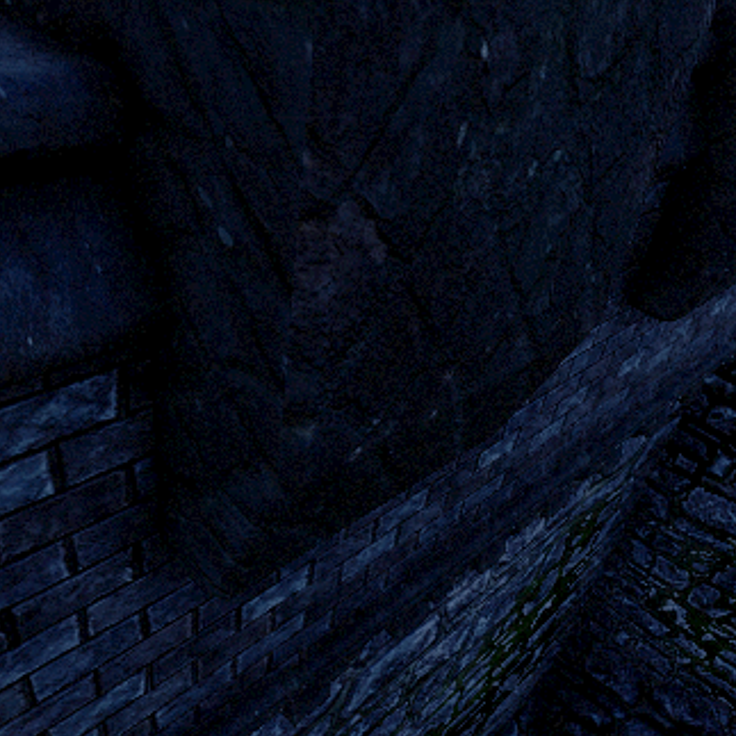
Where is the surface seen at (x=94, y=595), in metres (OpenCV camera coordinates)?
(-0.78, 0.66, 2.02)

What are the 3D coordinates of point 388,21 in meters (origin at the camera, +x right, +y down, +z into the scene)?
(0.03, -0.50, 1.16)

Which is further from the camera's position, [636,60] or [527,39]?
[636,60]

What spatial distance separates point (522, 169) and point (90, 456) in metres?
1.21

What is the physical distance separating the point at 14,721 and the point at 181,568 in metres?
0.63

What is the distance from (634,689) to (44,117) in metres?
12.1

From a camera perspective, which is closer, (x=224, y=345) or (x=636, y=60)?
(x=224, y=345)

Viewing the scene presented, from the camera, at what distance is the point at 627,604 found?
1074 centimetres

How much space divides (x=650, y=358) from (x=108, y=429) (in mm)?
4182

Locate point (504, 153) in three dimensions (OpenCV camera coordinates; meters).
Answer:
(0.28, -0.42, 1.55)

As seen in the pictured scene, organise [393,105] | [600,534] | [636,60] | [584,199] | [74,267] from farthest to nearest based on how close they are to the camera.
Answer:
[600,534]
[584,199]
[636,60]
[74,267]
[393,105]

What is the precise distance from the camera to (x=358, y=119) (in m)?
1.20

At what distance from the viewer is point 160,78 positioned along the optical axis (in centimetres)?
141

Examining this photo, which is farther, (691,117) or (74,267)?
(691,117)

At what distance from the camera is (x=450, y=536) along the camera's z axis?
3883 millimetres

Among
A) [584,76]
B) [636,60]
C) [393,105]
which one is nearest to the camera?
[393,105]

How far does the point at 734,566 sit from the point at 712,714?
2.66 m

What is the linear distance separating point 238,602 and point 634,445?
665 centimetres

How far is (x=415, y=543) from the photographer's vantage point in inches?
141

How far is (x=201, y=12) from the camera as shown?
1275 mm

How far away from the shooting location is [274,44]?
1.18 m

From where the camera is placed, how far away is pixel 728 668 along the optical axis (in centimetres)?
985

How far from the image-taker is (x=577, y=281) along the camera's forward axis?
213 centimetres
